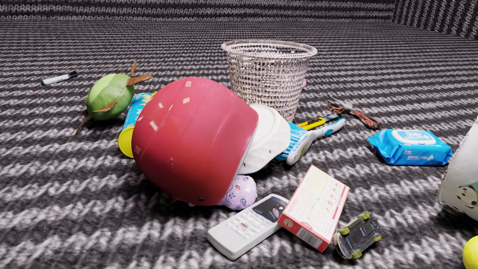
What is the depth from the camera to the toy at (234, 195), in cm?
57.0
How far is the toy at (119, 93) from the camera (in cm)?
81.1
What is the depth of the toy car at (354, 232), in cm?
48.7
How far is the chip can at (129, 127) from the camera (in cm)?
76.7
